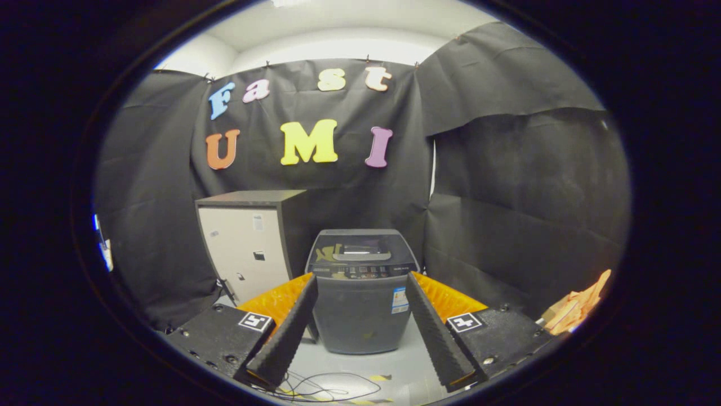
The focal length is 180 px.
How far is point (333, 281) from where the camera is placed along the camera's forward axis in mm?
476

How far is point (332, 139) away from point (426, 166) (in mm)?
607

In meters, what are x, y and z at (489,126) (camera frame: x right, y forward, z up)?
(0.548, 0.583, 0.400)

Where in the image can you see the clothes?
(577, 308)

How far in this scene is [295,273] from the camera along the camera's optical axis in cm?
56.4

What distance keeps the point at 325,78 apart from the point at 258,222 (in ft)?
3.702

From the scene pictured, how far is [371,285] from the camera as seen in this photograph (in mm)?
482

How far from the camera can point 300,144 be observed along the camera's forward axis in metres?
0.985

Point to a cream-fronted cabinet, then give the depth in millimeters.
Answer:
[248,254], 508 millimeters

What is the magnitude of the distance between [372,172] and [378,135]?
0.276 m

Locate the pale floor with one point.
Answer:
(394,361)

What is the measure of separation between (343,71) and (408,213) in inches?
48.45

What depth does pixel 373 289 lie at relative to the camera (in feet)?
1.588

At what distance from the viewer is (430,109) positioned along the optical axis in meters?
0.923

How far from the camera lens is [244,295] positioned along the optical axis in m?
0.551

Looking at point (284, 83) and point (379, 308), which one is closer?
point (379, 308)

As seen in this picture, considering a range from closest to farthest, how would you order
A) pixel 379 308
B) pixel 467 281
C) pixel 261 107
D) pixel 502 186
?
pixel 379 308 → pixel 502 186 → pixel 467 281 → pixel 261 107

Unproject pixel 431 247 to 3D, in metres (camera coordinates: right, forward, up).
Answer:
(0.404, 1.045, -0.300)

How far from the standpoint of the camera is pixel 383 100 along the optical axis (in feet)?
3.302

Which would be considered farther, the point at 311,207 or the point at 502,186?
the point at 311,207
